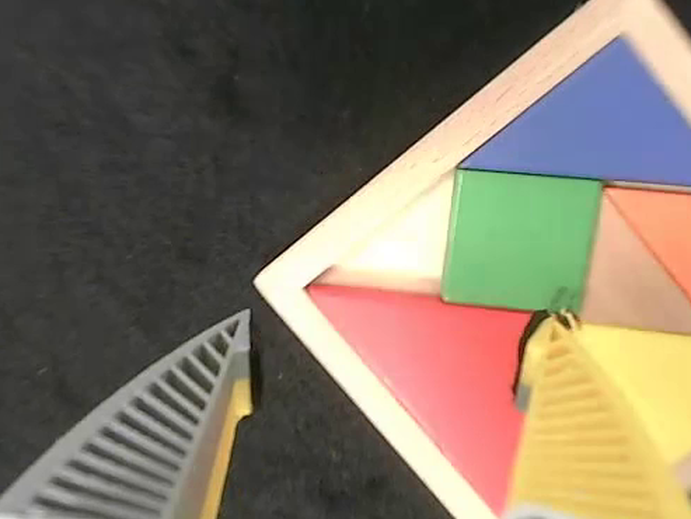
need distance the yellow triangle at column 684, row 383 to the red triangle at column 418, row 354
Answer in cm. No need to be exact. Roughly 7cm in a straight line.
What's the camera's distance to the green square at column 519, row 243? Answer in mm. The green square at column 519, row 243 sits about 162mm away.
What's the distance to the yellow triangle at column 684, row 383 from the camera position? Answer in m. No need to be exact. 0.17m, roughly.
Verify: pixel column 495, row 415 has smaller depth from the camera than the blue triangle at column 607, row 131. no
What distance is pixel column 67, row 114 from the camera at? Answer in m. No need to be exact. The camera is 0.17m from pixel column 67, row 114.
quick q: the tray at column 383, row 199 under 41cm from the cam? yes
